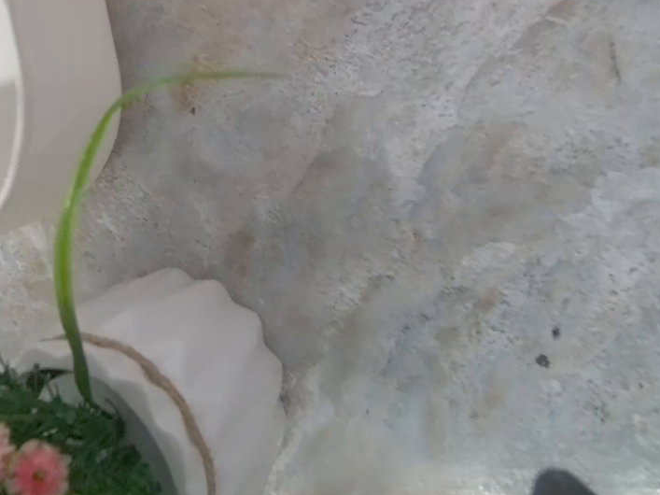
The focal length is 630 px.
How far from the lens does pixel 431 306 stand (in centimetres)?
22.2

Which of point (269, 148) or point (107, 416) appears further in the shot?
point (269, 148)

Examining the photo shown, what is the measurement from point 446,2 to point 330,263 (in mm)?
90

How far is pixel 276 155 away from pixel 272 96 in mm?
20

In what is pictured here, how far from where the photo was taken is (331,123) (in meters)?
0.215

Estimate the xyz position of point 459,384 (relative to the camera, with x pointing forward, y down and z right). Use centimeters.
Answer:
(22.6, 4.0, 4.1)

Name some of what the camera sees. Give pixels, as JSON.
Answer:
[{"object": "pink pot", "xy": [216, 351]}]

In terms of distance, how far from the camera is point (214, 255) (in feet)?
0.767

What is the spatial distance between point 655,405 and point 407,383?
73 millimetres

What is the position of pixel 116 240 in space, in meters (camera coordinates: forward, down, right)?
(0.240, -0.003, -0.085)

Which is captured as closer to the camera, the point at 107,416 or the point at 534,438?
the point at 107,416

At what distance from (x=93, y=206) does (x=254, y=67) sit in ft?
0.276

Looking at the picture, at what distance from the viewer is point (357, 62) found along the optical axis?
0.209 meters

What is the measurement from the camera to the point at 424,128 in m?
0.210

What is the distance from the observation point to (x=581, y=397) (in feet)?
0.720

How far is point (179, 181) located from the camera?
0.756 ft

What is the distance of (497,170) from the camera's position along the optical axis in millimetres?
209
